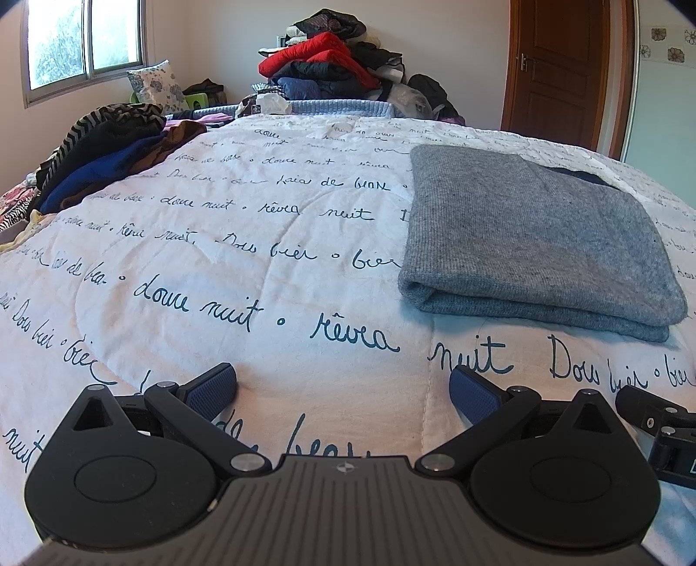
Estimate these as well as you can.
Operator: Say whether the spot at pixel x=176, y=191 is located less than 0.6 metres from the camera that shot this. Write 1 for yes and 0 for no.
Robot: 1
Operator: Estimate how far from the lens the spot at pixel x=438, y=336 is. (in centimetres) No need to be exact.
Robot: 16
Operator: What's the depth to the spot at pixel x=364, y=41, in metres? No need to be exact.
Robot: 1.70
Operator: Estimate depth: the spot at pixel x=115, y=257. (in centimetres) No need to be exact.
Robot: 22
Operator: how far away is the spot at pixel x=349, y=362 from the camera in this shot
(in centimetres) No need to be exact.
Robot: 14
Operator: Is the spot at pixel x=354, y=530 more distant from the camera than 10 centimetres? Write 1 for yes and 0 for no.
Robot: 0
